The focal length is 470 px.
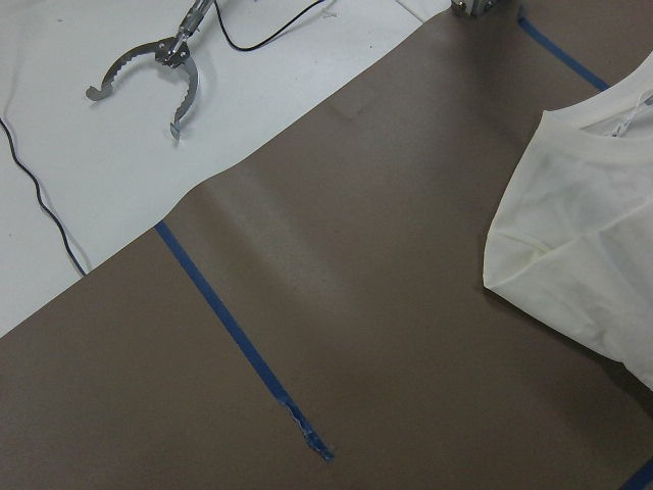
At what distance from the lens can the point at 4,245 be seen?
57.4 cm

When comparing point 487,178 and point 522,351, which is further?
point 487,178

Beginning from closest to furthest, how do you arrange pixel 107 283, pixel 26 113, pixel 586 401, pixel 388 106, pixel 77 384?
pixel 586 401 → pixel 77 384 → pixel 107 283 → pixel 388 106 → pixel 26 113

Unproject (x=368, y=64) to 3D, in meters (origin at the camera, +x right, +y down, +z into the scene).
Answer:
(0.053, -0.232, 0.603)

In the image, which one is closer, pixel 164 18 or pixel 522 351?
pixel 522 351

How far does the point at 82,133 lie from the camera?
618 millimetres

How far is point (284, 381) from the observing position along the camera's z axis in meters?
0.380

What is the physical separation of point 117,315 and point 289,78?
36.6 cm

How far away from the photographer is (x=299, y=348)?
38.7 cm

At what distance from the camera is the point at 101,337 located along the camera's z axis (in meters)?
0.410

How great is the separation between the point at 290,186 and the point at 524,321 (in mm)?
231

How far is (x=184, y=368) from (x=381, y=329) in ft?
0.543

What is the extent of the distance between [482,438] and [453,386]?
41 millimetres

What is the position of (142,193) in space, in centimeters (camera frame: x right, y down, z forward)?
(-22.4, -6.6, 57.7)

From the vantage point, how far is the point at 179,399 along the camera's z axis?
385mm

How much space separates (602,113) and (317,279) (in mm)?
296

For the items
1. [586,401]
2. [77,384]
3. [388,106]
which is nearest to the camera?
[586,401]

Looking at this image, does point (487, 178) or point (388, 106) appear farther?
point (388, 106)

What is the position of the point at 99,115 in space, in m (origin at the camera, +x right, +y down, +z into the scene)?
(-0.300, -0.174, 0.624)

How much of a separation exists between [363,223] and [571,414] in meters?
0.218

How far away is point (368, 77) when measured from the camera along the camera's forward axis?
1.537 feet

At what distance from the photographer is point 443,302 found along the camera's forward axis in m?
0.387

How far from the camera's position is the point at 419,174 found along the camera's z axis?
428 mm
